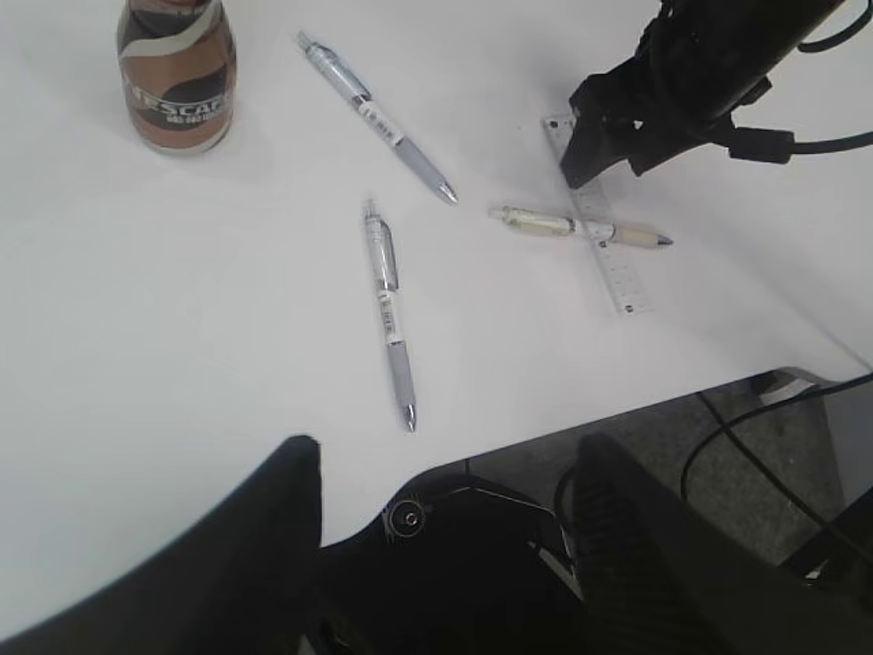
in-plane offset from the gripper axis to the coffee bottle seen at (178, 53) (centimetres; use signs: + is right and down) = [-12, -7]
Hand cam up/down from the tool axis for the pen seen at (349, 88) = up
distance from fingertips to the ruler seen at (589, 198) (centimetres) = 41
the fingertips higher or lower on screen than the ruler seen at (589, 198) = lower
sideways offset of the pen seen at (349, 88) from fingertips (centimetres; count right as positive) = -6
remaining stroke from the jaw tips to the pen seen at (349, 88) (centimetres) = 36
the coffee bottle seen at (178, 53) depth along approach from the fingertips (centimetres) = 23
